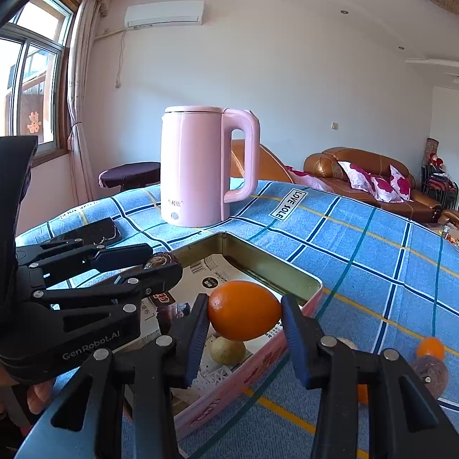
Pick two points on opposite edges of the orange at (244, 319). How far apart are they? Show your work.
Real size ≈ 3.3 cm
Endpoints: (244, 280), (244, 341)
Size in pixels = 341 - 280 = 61 px
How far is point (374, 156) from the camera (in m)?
2.358
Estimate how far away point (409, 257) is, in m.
0.277
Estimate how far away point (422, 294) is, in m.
0.227
